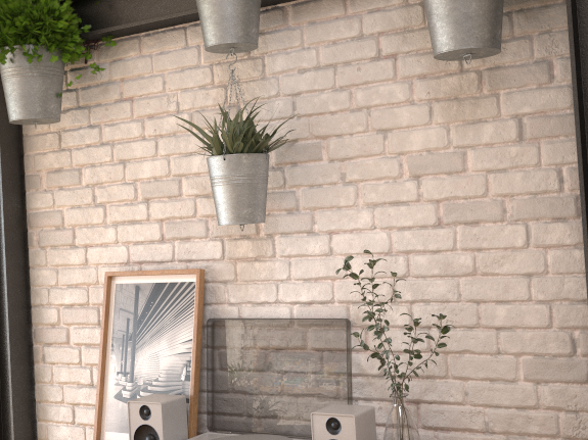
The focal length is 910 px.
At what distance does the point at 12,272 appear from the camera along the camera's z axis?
3.35 metres

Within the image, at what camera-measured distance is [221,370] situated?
2.92 metres

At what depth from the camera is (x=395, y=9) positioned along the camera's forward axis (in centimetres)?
260

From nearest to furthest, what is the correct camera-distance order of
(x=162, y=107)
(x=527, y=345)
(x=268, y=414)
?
(x=527, y=345)
(x=268, y=414)
(x=162, y=107)

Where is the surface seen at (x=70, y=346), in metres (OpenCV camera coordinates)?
(-0.81, 0.46, 3.30)

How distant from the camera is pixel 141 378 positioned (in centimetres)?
300

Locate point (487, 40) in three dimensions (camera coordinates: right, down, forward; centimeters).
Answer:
(48, -45, 223)

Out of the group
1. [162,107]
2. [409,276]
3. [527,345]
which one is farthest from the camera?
[162,107]

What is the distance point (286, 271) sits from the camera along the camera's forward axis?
2809 mm

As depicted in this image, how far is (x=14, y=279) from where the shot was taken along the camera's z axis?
3.36 metres

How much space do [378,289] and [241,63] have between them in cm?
85

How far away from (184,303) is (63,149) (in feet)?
2.60

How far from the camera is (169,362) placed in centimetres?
295

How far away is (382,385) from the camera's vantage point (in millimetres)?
2647

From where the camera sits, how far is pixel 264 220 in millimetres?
2665

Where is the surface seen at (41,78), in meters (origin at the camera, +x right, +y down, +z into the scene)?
(-0.85, -0.48, 3.04)

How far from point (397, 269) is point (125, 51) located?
4.12 feet

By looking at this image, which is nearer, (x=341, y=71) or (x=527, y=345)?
(x=527, y=345)

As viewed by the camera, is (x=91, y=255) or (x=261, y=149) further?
(x=91, y=255)

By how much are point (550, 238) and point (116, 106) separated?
62.0 inches

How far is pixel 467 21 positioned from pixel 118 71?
55.1 inches

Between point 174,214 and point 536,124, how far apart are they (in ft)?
4.10

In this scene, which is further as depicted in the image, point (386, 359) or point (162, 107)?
point (162, 107)
